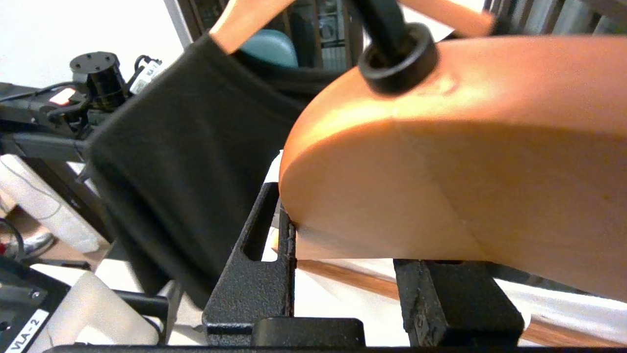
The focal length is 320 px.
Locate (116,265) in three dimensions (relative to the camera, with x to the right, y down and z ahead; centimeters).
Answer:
(-31.0, 13.9, 49.3)

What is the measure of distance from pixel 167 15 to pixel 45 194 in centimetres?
90.4

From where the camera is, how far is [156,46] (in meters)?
1.424

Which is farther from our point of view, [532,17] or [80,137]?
[532,17]

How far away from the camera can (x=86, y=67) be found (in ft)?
1.254

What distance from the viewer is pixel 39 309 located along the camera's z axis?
9.88 inches

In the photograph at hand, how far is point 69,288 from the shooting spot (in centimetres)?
27.1

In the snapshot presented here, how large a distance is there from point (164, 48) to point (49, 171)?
708 mm

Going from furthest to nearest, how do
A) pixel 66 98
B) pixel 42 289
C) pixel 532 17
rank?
pixel 532 17 > pixel 66 98 > pixel 42 289

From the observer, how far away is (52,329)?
256mm

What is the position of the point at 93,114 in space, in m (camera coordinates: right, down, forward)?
(-0.299, -0.085, 0.427)

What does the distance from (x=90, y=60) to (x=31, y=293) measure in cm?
28.1

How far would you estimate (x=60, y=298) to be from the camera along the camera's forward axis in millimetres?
263

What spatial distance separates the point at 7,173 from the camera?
117.7 centimetres

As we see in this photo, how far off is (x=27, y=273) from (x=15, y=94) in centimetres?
31.1

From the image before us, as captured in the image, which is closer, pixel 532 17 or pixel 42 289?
pixel 42 289

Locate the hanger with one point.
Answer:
[466,162]

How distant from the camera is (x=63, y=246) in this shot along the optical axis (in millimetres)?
1564
